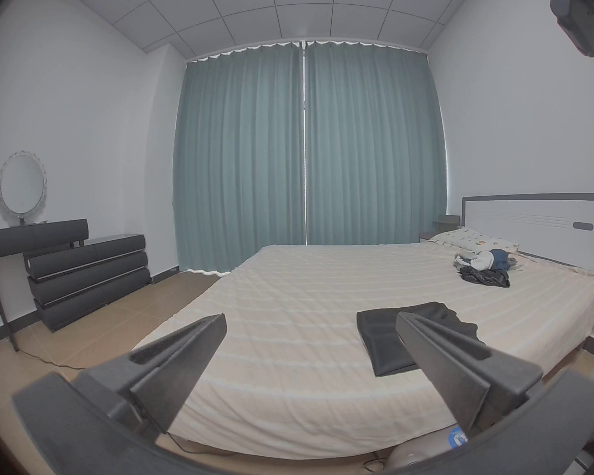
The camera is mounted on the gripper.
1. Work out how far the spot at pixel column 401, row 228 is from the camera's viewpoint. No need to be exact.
approximately 1.9 meters
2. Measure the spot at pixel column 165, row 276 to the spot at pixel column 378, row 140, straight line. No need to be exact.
approximately 2.9 meters
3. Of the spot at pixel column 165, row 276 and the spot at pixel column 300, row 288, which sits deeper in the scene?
the spot at pixel column 165, row 276
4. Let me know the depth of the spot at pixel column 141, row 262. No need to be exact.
approximately 1.6 meters
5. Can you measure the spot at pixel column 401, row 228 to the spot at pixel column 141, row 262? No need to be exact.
approximately 2.8 meters
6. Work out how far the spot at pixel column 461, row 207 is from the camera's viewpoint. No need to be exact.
approximately 1.5 meters
